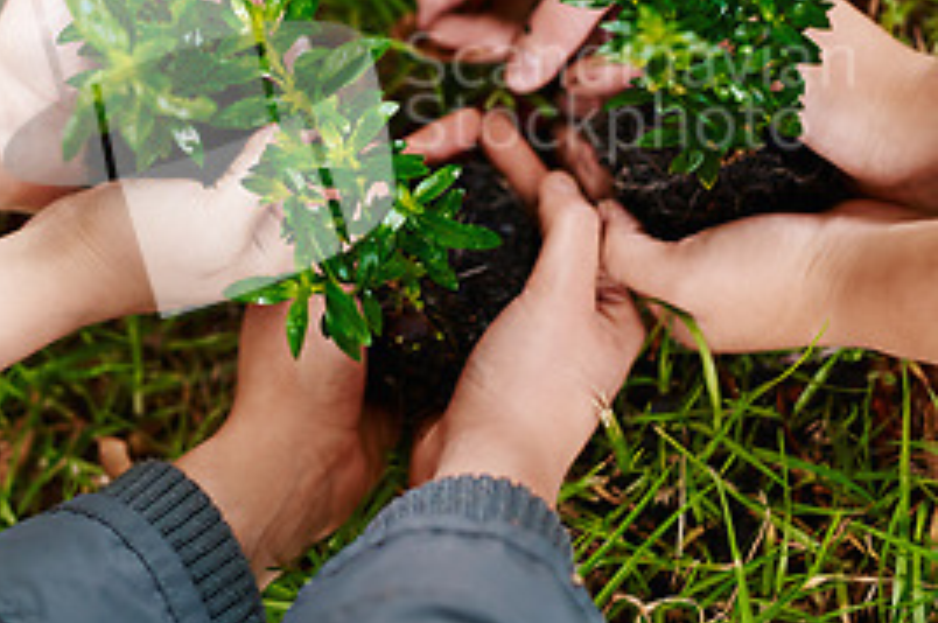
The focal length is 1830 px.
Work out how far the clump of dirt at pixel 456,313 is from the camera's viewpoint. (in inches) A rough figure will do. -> 29 inches.
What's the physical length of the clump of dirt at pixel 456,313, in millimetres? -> 101 millimetres.
